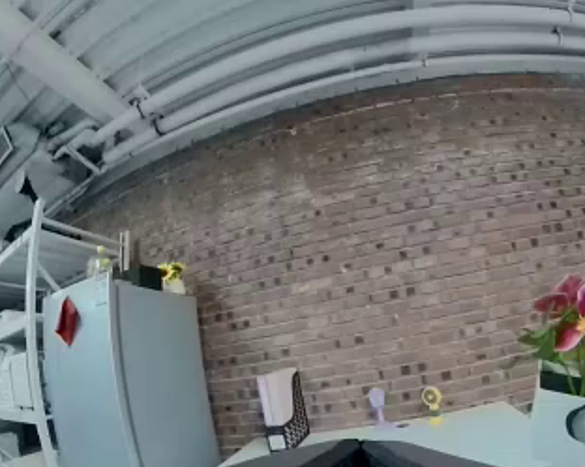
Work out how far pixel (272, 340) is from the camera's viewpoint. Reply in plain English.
The camera depth at pixel (272, 340) is 1.35m.
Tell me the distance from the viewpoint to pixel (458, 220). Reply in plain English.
The z-distance from the camera to pixel (458, 220) is 1.24m.
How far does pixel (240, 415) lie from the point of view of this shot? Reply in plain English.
In this image, the depth of pixel (240, 415) is roughly 1.28m.
